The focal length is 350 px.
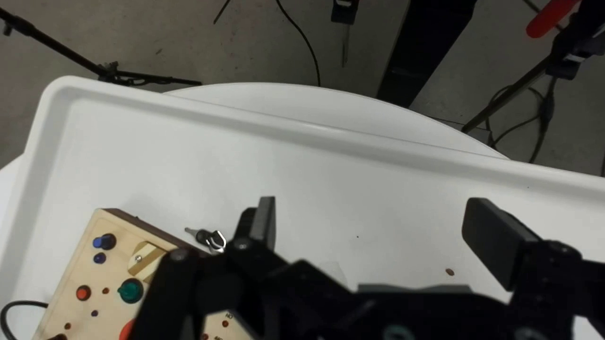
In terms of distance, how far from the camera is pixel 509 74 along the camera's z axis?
112.4 centimetres

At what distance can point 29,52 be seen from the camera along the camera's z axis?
1253 millimetres

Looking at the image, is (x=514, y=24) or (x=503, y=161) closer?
(x=503, y=161)

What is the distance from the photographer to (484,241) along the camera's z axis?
14.3 cm

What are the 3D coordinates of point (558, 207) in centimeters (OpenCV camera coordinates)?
(23.8, 3.5, 32.3)

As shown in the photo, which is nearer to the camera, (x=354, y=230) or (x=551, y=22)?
(x=354, y=230)

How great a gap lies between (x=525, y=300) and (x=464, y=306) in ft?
0.046

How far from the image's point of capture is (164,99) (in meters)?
0.361

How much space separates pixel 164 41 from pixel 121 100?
100.4cm

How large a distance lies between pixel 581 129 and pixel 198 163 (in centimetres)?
120.7

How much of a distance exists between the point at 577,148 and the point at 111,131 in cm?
126.1

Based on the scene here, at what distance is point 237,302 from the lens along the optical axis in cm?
11.4

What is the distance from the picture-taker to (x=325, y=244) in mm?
340

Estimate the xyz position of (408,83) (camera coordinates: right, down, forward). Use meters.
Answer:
(0.217, -0.177, 0.709)

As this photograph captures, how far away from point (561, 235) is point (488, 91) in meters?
0.940

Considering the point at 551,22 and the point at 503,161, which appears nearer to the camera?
the point at 503,161

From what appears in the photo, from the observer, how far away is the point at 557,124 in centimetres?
108.0

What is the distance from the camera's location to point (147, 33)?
1244 mm

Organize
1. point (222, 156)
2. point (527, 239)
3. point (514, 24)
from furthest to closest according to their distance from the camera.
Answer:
point (514, 24) → point (222, 156) → point (527, 239)

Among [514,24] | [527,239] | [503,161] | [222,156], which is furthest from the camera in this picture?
[514,24]

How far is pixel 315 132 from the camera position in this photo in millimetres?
340

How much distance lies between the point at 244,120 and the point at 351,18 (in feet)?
0.480

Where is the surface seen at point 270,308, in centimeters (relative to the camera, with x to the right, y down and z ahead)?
(-0.9, 3.9, 9.6)
